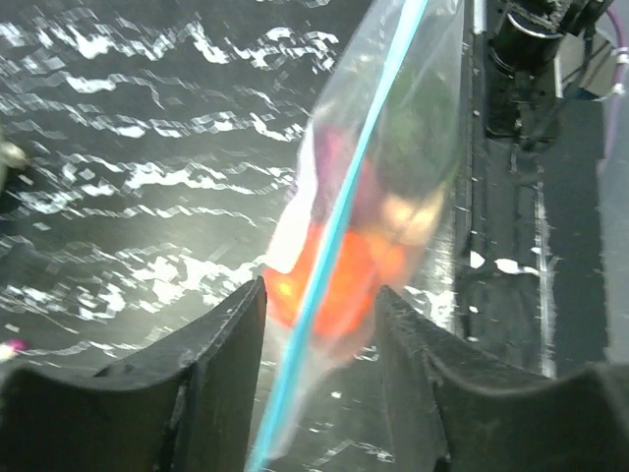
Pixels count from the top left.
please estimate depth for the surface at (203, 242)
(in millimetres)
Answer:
roughly 414 millimetres
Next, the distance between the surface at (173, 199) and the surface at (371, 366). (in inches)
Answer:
roughly 10 inches
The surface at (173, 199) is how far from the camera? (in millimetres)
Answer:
roughly 429 millimetres
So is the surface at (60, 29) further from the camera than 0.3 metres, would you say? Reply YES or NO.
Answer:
YES
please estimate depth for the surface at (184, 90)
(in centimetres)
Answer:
roughly 46 centimetres
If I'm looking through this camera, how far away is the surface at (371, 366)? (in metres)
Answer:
roughly 0.37 metres
